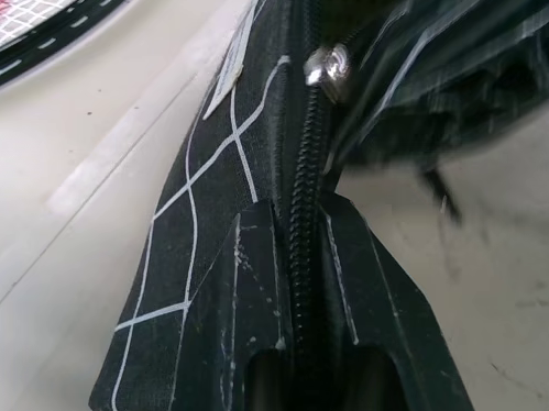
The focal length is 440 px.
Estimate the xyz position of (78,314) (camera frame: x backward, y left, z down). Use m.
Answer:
(-0.162, 0.074, 0.042)

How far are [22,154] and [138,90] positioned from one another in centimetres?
7.1

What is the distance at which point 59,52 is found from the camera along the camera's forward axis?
278 mm

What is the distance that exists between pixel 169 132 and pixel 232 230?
0.510ft

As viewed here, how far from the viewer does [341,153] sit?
8.3 cm

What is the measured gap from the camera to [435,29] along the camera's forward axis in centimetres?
7.8

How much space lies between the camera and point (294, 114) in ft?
0.269

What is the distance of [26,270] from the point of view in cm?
17.8

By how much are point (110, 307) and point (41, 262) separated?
0.043 metres

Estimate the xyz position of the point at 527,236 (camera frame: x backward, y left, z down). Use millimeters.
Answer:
(-152, -86, 11)

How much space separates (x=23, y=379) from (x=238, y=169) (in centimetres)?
11.3

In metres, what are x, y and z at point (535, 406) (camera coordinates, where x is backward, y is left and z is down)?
(-0.123, -0.071, 0.055)

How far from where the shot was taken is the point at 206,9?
284 mm

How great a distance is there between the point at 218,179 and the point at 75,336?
85 millimetres

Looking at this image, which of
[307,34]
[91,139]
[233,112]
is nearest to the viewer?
[307,34]

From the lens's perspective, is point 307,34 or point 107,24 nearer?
point 307,34

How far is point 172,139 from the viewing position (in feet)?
0.700

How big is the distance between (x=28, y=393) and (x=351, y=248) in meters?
0.137

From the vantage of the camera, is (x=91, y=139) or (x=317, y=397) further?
(x=91, y=139)

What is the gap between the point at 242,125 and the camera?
0.377 feet

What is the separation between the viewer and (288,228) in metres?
0.072

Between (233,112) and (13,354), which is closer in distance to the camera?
(233,112)

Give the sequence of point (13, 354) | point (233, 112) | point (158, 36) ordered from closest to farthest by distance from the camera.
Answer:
1. point (233, 112)
2. point (13, 354)
3. point (158, 36)
